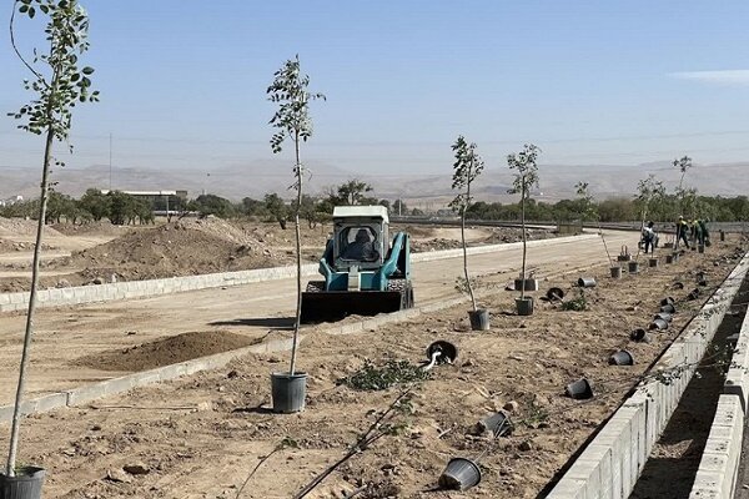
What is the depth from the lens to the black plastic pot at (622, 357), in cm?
1319.9
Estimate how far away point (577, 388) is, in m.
10.945
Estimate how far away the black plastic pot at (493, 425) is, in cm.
903.9
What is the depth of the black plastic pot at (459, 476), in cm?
724.2
